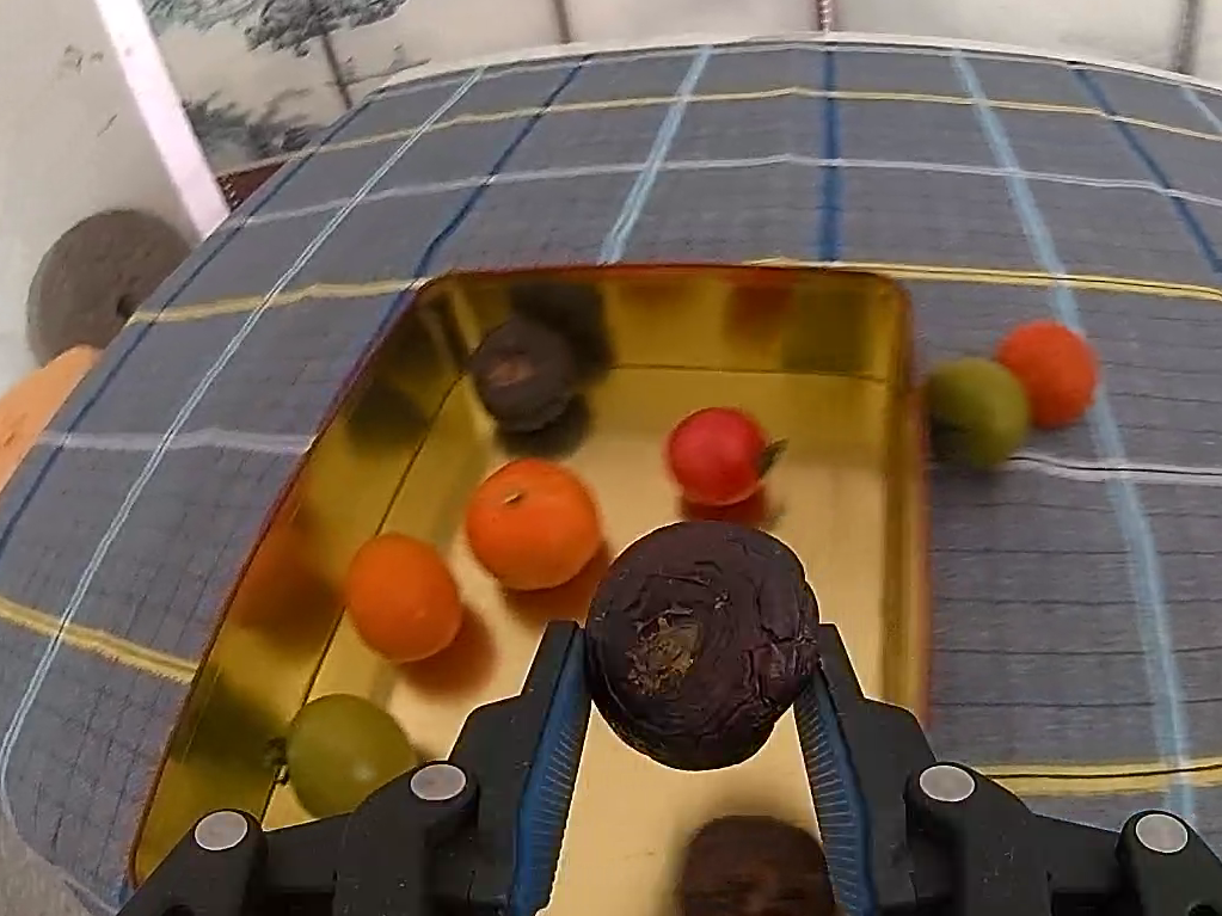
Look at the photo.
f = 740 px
**Question:** Which way must the green fruit near [980, 405] move to reach the dark wrinkled fruit near [700, 632], left or right?
**Answer:** Left

**Question:** In comparison to the dark wrinkled fruit near [700, 632], how is the green fruit near [980, 405] placed relative to the camera: closer or farther?
**Answer:** Farther

**Question:** Given the dark wrinkled fruit near [700, 632], is the green fruit near [980, 405] down or up from it in the picture?
**Answer:** Up

**Question:** Do you think the dark wrinkled fruit near [700, 632] is narrow enough for the gripper fingers if they open to 80 millimeters? Write 1 for yes and 0 for no.
**Answer:** 1

